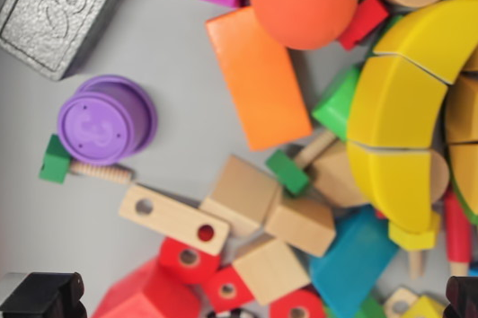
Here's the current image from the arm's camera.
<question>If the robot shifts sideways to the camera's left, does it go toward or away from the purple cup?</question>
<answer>Toward</answer>
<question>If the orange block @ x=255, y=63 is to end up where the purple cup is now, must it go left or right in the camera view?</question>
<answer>Left</answer>
